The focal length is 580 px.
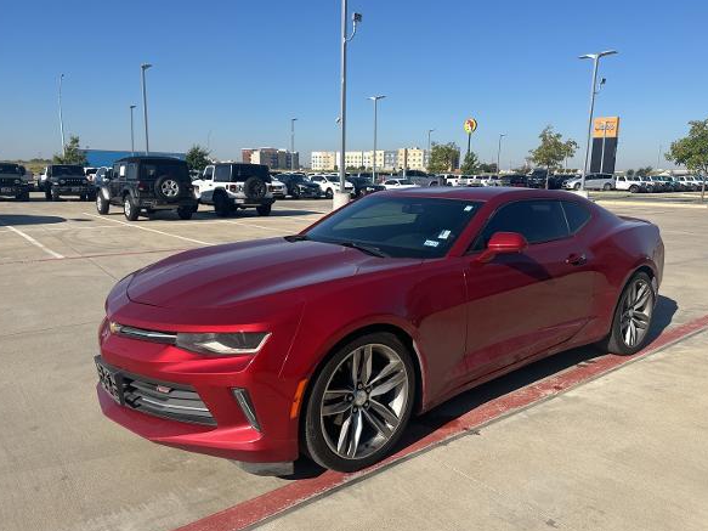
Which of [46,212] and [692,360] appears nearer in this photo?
[692,360]

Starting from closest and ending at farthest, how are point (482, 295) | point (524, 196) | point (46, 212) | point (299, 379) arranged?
point (299, 379)
point (482, 295)
point (524, 196)
point (46, 212)

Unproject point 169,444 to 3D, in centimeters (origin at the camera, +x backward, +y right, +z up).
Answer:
(-268, -86, -83)

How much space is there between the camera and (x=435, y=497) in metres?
2.75

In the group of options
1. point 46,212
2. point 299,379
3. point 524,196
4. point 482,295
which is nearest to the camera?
point 299,379

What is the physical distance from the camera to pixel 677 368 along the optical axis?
4548 mm

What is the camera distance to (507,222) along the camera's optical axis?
3.89 metres

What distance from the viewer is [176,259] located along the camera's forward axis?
3.80 metres

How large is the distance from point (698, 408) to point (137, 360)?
3486 millimetres

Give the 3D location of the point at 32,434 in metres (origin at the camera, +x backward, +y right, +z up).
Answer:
(-3.39, -1.89, -0.99)

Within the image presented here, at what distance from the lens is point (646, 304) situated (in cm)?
505

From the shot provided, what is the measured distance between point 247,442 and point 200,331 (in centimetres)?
54

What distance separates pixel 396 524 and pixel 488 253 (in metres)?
1.67

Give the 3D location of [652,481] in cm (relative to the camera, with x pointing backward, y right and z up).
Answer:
(-291, 150, -109)

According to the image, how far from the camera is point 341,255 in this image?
11.3 ft

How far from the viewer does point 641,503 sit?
2725 millimetres

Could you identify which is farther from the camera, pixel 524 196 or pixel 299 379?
pixel 524 196

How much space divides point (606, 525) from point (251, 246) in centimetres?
266

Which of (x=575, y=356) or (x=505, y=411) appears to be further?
(x=575, y=356)

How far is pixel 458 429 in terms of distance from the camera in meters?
3.44

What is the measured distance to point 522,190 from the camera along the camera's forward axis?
4.31m

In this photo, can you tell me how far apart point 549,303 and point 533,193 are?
2.80 feet

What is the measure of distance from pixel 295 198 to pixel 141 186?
57.4ft
